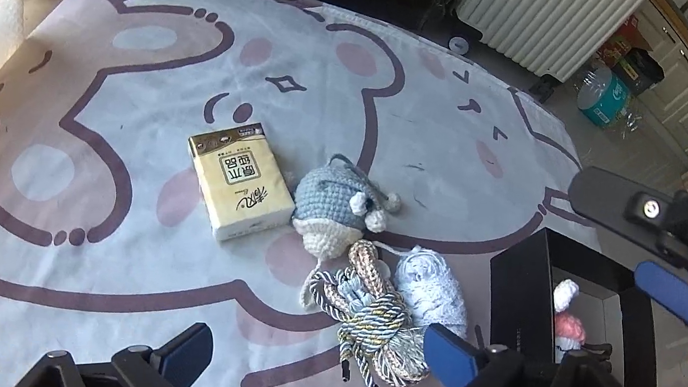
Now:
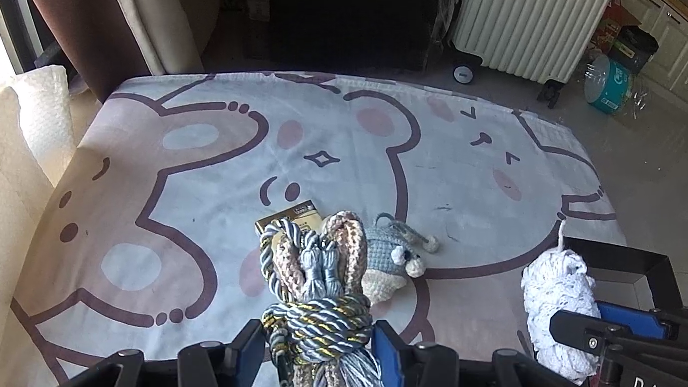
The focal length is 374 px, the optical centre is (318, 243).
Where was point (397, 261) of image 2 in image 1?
[357, 211]
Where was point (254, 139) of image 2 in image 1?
[215, 50]
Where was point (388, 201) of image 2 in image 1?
[352, 145]
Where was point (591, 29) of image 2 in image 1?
[602, 38]
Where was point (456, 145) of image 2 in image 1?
[441, 105]
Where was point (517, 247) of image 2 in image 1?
[489, 230]
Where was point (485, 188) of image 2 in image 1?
[465, 157]
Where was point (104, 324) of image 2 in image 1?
[1, 237]
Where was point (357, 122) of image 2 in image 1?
[335, 54]
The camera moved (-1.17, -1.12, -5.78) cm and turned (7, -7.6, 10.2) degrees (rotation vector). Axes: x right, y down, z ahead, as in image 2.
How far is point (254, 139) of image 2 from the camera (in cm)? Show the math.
Same point in image 1: (215, 50)
Lens distortion: too large to triangulate
Estimated depth ≈ 40.2 cm
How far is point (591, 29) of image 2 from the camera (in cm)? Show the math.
Same point in image 1: (602, 38)
Lens distortion: too large to triangulate
Estimated depth ≈ 60.4 cm
